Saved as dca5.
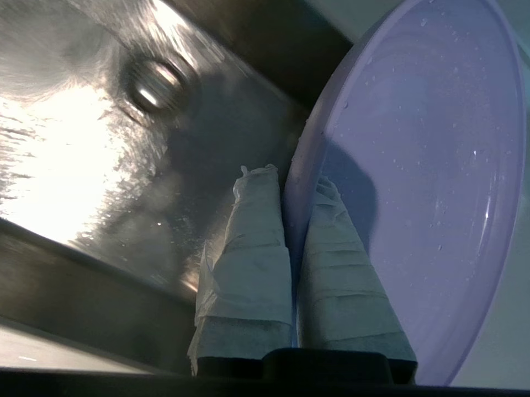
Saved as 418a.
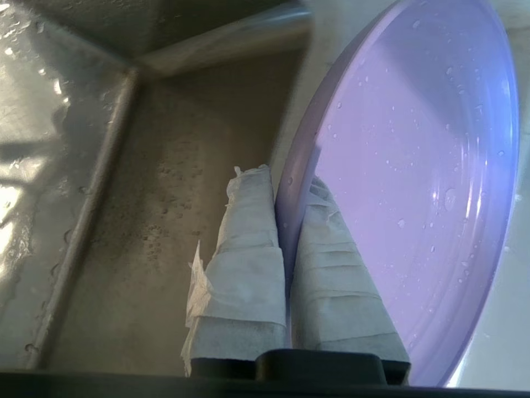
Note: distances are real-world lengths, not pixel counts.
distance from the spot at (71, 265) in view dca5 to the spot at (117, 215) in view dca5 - 3.6 inches.
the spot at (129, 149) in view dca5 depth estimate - 20.2 inches.
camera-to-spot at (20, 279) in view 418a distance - 11.7 inches.
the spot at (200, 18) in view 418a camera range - 9.4 inches.
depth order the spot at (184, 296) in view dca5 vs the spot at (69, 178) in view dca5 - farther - The spot at (184, 296) in view dca5.
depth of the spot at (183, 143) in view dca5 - 21.4 inches.
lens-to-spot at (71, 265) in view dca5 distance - 18.6 inches.
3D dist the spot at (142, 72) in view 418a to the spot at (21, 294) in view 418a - 8.8 inches.
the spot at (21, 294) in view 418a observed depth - 11.8 inches.
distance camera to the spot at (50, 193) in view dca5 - 18.7 inches.
